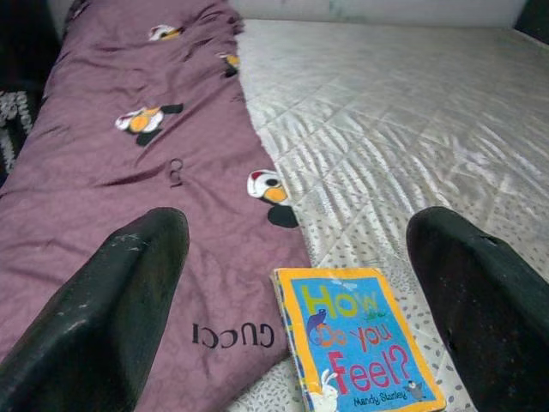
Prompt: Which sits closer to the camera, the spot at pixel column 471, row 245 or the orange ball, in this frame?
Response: I can't spot any orange ball.

Prompt: How far off is the spot at pixel column 462, row 209 from whoever took this picture?
Response: Looking through the camera, the spot at pixel column 462, row 209 is about 24.1 inches away.

Prompt: Tell me the distance between the spot at pixel column 88, row 95 and the spot at pixel column 153, row 125.
Response: A straight line from the spot at pixel column 88, row 95 to the spot at pixel column 153, row 125 would be 7.1 inches long.

